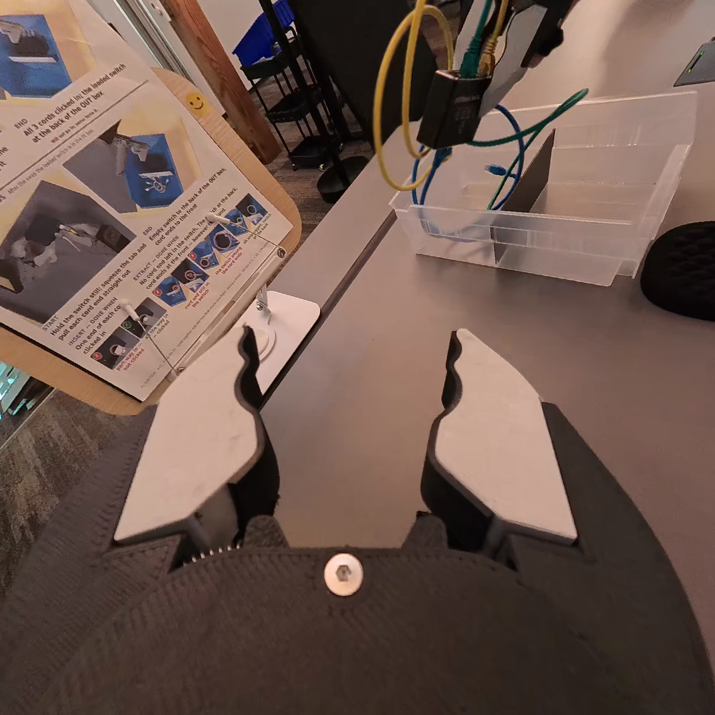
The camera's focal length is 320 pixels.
- depth to the surface at column 17, row 151: 11 inches
- the black divider near column 532, row 176 depth value: 17 inches
- distance the black divider near column 532, row 176 to the instruction board near column 115, row 194: 20 inches
- the instruction board near column 115, row 194 z-depth: 13 inches
- camera depth of the switch near column 452, row 115: 13 inches
- the grey table near column 386, row 297 ↔ the surface at column 166, row 45 distance: 191 inches
- the surface at column 8, row 514 distance from viewpoint: 67 inches
- the surface at column 178, row 52/the grey table near column 386, row 297 farther from lens: The surface at column 178, row 52
